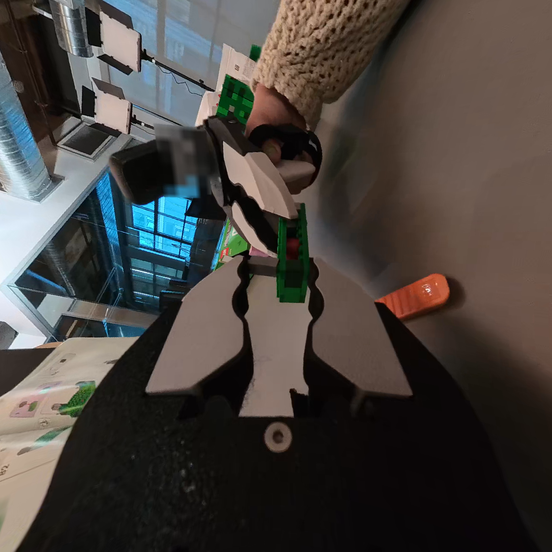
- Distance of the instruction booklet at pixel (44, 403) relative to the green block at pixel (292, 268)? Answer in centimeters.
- 43.8 centimetres
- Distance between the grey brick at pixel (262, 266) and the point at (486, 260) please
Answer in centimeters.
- 9.9 centimetres
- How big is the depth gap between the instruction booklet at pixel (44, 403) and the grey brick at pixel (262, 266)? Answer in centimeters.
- 20.2 centimetres
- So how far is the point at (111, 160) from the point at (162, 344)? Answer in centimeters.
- 19.0 centimetres
